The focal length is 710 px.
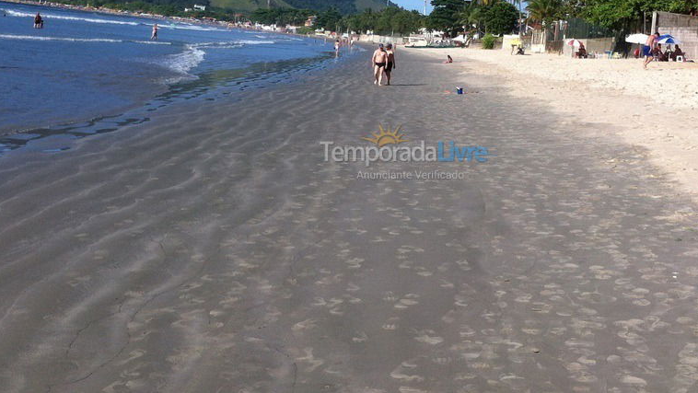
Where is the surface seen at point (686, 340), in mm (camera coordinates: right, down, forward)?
(2029, 870, 4205)

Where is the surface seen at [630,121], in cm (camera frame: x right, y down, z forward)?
(589, -157, 1448)

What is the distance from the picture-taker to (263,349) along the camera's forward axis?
4.09 meters

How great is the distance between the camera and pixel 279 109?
53.6 feet

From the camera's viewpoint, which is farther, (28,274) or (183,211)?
(183,211)

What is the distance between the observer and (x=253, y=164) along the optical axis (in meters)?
9.63

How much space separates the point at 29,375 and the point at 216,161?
6.11 meters

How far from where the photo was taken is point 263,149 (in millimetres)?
10825

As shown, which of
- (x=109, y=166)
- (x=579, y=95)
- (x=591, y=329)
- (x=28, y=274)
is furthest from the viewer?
(x=579, y=95)

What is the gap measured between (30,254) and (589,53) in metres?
48.1

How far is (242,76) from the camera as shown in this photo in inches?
1068

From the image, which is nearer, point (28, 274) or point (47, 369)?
point (47, 369)

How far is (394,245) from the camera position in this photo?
20.2ft

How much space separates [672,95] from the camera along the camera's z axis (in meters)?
18.5

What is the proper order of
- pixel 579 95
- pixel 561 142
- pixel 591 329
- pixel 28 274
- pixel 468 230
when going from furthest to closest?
pixel 579 95 → pixel 561 142 → pixel 468 230 → pixel 28 274 → pixel 591 329

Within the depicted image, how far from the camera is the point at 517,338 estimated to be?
14.0 ft

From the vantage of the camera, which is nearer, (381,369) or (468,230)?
(381,369)

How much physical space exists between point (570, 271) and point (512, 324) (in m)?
1.23

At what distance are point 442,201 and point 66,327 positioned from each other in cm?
446

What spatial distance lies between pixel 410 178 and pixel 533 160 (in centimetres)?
233

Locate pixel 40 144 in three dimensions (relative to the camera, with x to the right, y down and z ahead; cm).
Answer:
(-436, -75, 1054)

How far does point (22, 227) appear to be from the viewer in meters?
6.36

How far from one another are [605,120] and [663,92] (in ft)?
19.0
